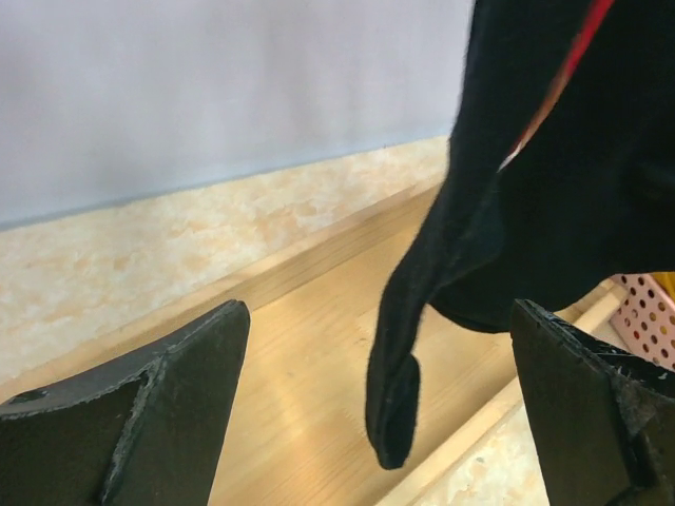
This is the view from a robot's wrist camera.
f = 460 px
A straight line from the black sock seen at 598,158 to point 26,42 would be 19.2 in long.
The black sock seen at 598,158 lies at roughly 6.9 in from the camera.
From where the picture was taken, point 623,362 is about 3.5 in away.
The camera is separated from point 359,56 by 22.2 in.
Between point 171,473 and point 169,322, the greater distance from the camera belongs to point 169,322.
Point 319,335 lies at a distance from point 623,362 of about 13.8 in.
